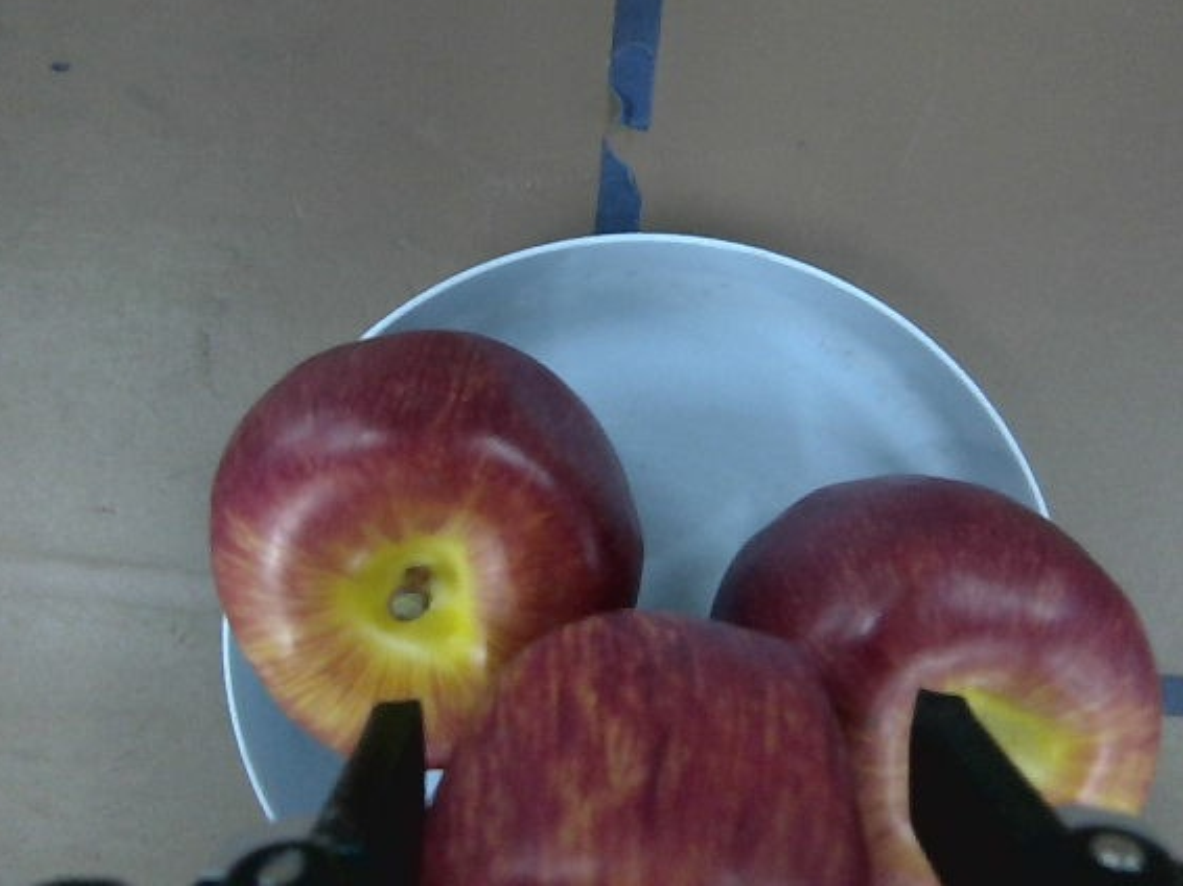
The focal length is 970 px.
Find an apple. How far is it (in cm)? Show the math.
Location: (638, 751)
Edges: (456, 748), (843, 748)
Apparent span = 843 - 456 = 387 px
Actual span ≈ 5.0 cm
Distance from the camera = focal length × actual span / apparent span = 970 × 5.0 / 387 = 12.5 cm
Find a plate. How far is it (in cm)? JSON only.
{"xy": [755, 354], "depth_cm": 21.2}
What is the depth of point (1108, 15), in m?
0.207
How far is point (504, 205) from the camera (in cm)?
21.6
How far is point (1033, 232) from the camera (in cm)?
21.4
